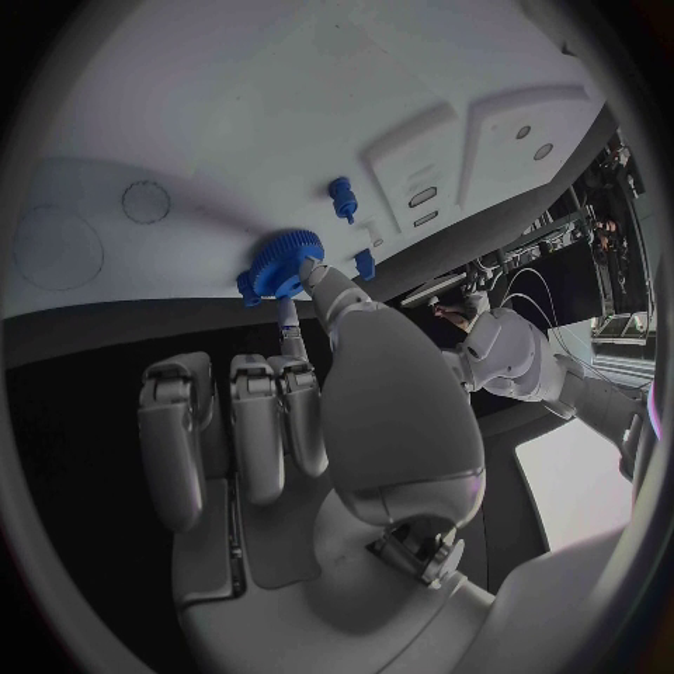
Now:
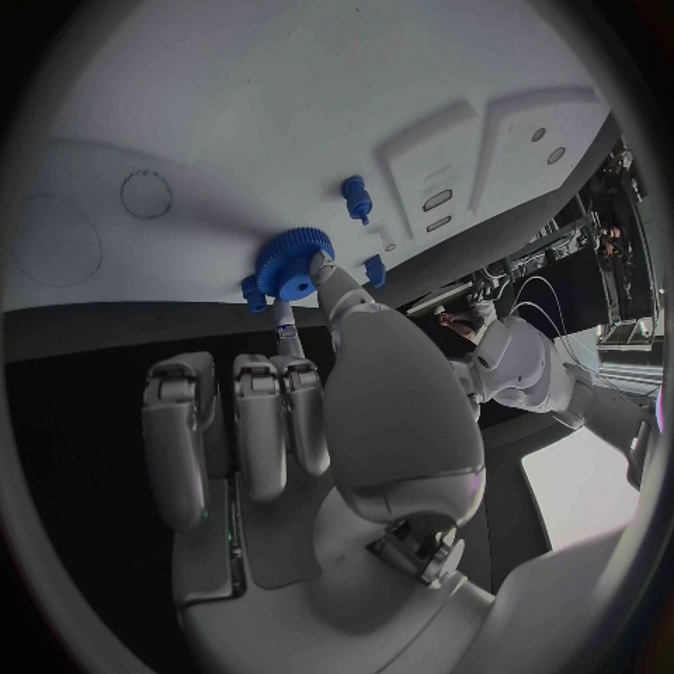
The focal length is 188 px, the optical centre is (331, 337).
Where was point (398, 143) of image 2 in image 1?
[380, 147]
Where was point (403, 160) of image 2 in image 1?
[386, 162]
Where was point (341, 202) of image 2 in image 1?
[329, 202]
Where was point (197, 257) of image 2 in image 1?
[194, 257]
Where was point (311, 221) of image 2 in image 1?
[300, 221]
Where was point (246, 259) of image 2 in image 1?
[240, 256]
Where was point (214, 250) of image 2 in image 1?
[210, 250]
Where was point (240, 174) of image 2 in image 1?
[234, 181]
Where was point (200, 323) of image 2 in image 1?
[196, 319]
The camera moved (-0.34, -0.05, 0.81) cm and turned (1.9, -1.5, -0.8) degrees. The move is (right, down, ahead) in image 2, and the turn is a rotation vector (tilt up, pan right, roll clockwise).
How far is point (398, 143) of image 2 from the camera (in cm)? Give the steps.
Same point in image 1: (380, 147)
Lens distortion: too large to triangulate
Depth ≈ 6.5 cm
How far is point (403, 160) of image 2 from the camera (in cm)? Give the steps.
Same point in image 1: (386, 162)
Lens distortion: too large to triangulate
Depth ≈ 7.1 cm
